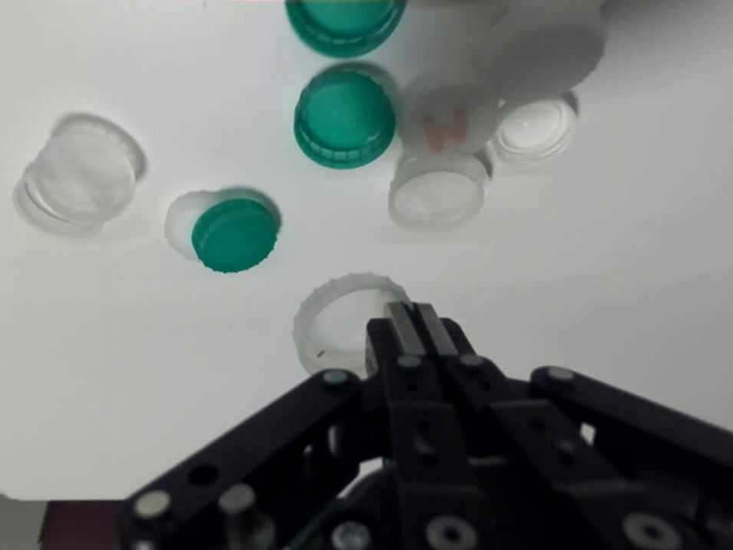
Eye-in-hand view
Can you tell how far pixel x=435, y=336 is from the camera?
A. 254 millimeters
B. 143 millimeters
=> B. 143 millimeters
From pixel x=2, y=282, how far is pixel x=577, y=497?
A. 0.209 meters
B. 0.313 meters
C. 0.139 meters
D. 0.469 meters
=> B. 0.313 meters
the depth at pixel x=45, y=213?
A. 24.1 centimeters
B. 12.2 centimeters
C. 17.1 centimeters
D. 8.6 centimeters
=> A. 24.1 centimeters
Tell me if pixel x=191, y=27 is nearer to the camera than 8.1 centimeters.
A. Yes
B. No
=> B. No
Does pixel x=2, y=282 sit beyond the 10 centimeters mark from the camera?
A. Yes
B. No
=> A. Yes
